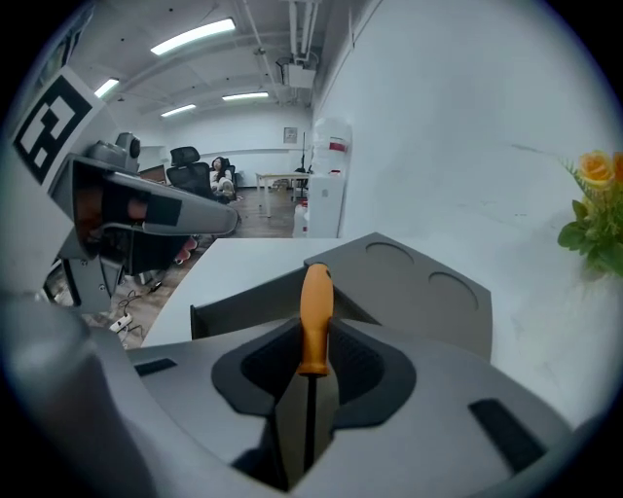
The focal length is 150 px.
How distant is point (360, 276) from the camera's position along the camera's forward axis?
0.172m

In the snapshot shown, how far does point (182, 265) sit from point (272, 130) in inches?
191.82

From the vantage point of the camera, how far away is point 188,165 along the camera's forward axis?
1.085 m

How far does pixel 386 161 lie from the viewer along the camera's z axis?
22.64 inches

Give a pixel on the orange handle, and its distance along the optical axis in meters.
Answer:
[315, 314], 0.106 meters

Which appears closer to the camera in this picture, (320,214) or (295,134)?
(320,214)

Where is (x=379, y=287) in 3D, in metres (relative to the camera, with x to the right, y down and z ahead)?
(0.073, 0.044, 0.158)

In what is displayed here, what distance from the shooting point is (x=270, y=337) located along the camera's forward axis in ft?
0.247

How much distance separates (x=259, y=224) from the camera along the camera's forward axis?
2.559 metres

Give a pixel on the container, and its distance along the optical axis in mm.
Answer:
(419, 282), 163 mm

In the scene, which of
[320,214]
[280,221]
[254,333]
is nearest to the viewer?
[254,333]

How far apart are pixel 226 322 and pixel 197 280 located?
11.6 cm

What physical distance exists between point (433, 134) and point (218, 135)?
616.2 centimetres

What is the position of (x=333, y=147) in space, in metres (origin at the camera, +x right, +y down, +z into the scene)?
(0.140, -0.788, 1.009)

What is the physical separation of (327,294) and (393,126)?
0.741 m

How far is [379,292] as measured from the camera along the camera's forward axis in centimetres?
15.2

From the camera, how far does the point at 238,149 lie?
416.9 centimetres

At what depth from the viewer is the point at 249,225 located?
2.505m

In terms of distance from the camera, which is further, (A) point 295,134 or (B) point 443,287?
(A) point 295,134
